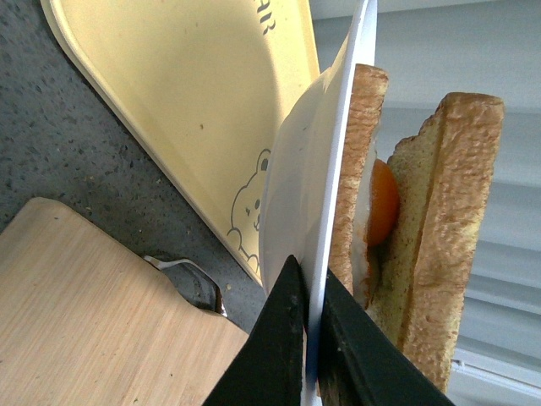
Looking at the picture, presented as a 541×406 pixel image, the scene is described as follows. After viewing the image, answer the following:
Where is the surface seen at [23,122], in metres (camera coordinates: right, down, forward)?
(-0.088, -0.031, 0.119)

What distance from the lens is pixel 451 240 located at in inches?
4.36

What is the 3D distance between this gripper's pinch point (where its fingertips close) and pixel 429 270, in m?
0.04

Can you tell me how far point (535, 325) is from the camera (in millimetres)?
681

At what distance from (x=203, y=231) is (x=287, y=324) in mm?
171

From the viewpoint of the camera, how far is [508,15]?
0.29 metres

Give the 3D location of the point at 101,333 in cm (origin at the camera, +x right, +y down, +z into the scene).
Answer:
(-7.5, 5.6, 14.9)

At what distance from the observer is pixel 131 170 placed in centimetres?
16.6

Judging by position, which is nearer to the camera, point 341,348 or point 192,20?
point 341,348

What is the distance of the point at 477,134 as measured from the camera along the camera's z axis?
0.11 meters

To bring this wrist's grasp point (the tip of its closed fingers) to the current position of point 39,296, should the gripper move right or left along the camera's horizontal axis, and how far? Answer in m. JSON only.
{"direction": "left", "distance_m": 0.094}

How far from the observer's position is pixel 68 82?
132mm

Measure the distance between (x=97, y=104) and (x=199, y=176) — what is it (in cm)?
7.8

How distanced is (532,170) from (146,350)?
0.44 metres

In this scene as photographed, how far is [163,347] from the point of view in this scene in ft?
0.63

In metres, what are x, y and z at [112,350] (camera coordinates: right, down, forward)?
(-0.074, 0.067, 0.158)

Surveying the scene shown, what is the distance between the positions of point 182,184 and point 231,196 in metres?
0.07

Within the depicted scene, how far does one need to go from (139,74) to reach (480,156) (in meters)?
0.14

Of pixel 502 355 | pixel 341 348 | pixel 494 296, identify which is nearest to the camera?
pixel 341 348

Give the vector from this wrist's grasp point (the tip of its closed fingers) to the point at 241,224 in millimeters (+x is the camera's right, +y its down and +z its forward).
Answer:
(-34, -5, 173)

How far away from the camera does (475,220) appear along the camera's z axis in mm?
109

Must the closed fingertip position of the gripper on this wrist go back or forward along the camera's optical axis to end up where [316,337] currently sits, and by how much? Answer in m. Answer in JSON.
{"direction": "back", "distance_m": 0.025}

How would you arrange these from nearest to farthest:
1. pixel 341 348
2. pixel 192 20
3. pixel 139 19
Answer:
pixel 341 348 → pixel 139 19 → pixel 192 20

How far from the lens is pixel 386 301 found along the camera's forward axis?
129mm

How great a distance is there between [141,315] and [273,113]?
0.644 feet

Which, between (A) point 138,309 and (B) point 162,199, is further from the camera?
(B) point 162,199

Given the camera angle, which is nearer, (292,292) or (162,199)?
(292,292)
